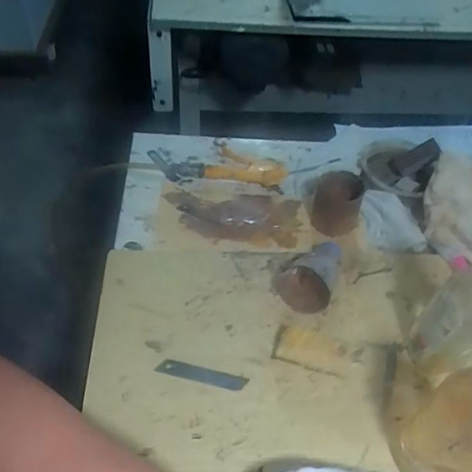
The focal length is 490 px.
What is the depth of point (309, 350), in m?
0.53
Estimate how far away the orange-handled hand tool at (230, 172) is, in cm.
75.8
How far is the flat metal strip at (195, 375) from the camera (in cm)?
53.1
